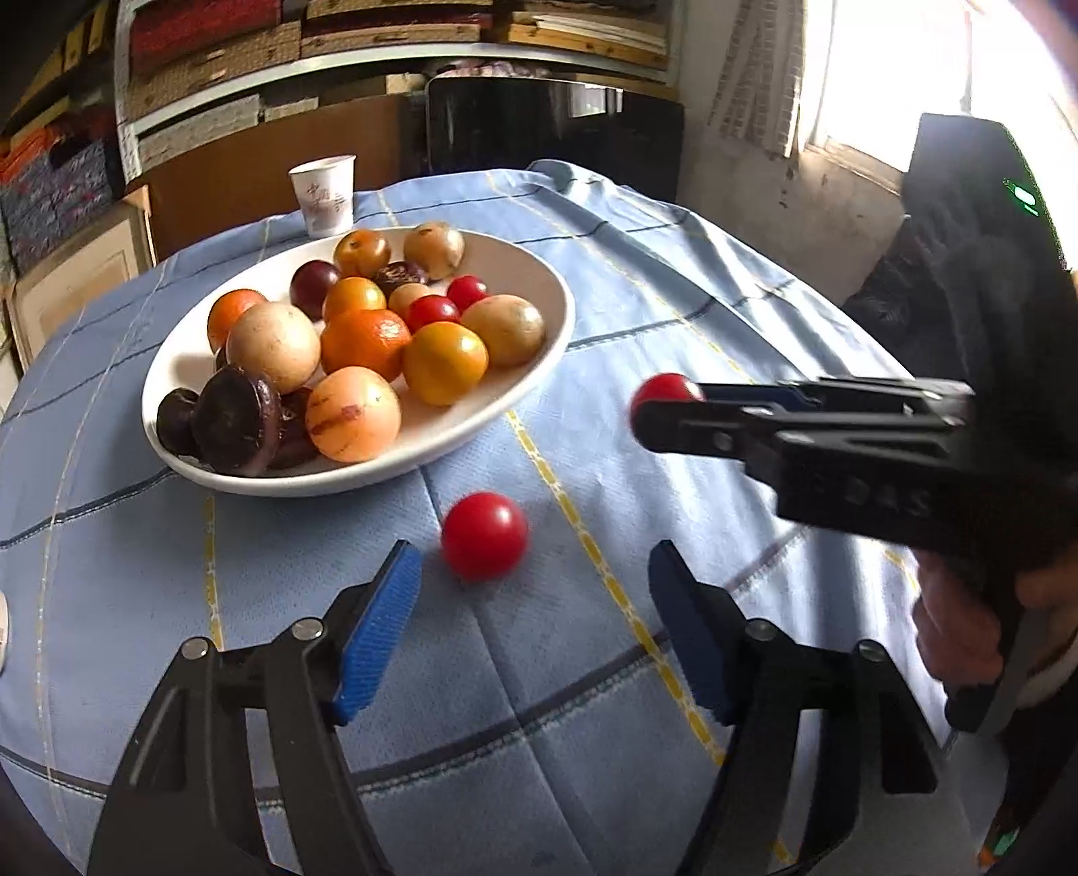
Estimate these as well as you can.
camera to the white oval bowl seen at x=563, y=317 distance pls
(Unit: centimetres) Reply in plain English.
The scene depth at the white oval bowl seen at x=563, y=317 is 20.0 centimeters.

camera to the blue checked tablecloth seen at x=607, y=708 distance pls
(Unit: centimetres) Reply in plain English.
The scene depth at the blue checked tablecloth seen at x=607, y=708 is 11.7 centimeters.

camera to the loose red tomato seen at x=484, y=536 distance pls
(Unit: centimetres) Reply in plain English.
The scene depth at the loose red tomato seen at x=484, y=536 is 13.2 centimeters.

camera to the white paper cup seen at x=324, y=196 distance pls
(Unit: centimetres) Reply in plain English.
The scene depth at the white paper cup seen at x=324, y=196 is 33.2 centimeters.

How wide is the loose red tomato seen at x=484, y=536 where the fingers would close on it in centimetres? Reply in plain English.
The estimated width of the loose red tomato seen at x=484, y=536 is 3.0 centimeters.

